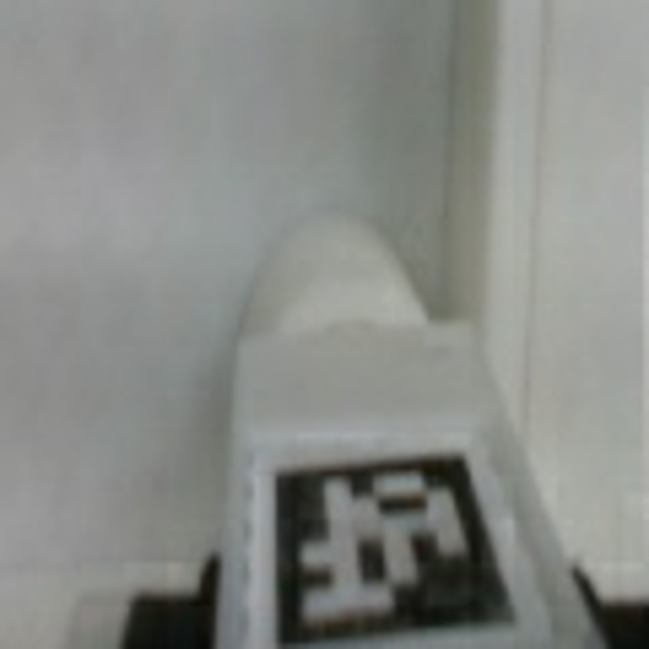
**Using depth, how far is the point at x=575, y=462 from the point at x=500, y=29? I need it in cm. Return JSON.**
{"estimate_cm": 3.8}

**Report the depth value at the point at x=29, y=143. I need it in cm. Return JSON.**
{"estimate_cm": 14.0}

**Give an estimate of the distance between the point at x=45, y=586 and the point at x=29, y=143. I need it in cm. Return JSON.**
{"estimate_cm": 4.2}

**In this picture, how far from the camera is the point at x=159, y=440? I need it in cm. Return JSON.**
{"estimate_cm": 15.0}

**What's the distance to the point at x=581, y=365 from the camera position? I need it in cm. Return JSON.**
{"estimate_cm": 12.5}

